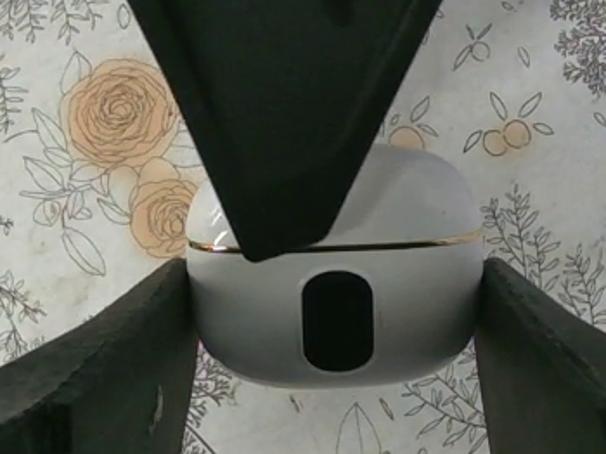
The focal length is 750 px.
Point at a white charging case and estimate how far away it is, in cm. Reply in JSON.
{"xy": [350, 312], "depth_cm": 12.8}
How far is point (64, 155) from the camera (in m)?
0.256
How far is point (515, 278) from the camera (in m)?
0.128
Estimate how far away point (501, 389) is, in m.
0.119
